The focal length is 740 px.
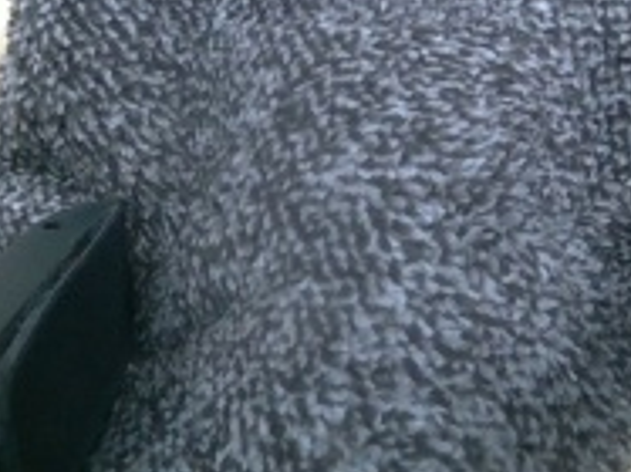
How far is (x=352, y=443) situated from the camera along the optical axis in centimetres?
6.5

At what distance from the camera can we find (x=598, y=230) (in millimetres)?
84

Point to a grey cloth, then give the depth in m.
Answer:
(393, 99), 0.079 m

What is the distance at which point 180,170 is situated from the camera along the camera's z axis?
3.58 inches

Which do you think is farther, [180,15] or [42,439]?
[180,15]

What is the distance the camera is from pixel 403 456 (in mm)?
64

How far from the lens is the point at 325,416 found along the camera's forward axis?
0.216 ft

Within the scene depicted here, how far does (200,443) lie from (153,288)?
2.6cm

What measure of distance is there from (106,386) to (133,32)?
0.043 metres

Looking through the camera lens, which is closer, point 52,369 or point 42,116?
point 52,369

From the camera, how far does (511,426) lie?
68 millimetres

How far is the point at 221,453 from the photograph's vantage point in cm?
6.8

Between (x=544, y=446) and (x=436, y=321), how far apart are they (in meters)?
0.016

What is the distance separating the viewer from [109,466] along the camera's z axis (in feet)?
0.247

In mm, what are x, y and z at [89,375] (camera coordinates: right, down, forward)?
(-24, 15, 78)

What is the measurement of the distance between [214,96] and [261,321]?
31 millimetres

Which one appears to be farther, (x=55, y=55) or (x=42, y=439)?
(x=55, y=55)

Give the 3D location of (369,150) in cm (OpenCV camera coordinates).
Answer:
(0.6, -0.9, 7.7)
